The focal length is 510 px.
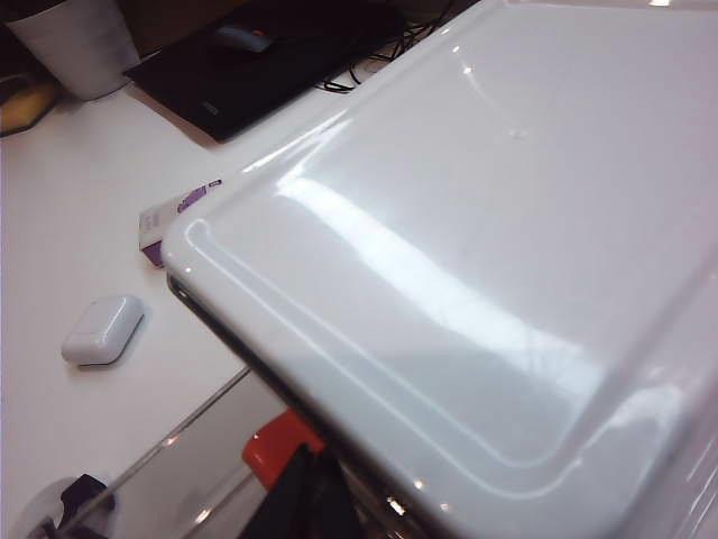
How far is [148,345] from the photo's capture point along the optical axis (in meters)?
0.36

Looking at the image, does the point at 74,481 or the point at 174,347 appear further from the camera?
the point at 174,347

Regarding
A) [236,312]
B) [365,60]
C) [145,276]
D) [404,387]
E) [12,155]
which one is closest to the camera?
[404,387]

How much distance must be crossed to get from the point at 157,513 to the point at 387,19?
578 millimetres

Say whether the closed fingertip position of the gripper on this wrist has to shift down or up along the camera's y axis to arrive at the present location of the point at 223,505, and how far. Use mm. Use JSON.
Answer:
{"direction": "down", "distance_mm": 82}

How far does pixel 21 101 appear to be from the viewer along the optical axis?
82.7 cm

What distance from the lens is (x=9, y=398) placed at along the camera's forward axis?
0.36 metres

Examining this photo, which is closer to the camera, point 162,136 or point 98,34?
point 162,136

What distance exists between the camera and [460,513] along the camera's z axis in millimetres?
69

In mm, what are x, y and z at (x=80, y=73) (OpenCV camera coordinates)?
(-434, -296, 780)

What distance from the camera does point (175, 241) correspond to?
135 millimetres

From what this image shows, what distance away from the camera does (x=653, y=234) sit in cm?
9.4

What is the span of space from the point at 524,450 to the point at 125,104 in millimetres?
808

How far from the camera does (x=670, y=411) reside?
0.07 m

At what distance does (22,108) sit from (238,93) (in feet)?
1.51

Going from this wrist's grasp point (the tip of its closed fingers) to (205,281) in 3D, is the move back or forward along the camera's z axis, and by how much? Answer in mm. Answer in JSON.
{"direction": "forward", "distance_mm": 25}

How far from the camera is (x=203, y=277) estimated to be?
0.12 metres

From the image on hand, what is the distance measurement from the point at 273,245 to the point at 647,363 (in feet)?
0.27

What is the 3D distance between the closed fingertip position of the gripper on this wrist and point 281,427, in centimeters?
2.5

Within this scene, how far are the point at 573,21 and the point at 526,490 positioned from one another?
0.15m

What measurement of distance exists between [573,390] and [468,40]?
0.14 meters

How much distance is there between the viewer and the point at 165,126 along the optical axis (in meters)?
0.64

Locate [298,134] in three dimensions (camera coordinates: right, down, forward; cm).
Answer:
(-2.1, -4.2, 16.0)

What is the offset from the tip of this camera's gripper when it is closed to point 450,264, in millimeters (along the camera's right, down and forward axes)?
(26, -38, 7)

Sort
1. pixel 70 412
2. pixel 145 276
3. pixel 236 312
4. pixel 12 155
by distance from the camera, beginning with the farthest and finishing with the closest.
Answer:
pixel 12 155 → pixel 145 276 → pixel 70 412 → pixel 236 312

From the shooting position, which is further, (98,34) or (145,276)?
(98,34)

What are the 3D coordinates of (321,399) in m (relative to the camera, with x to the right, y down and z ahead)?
(-0.008, 0.023, 0.088)
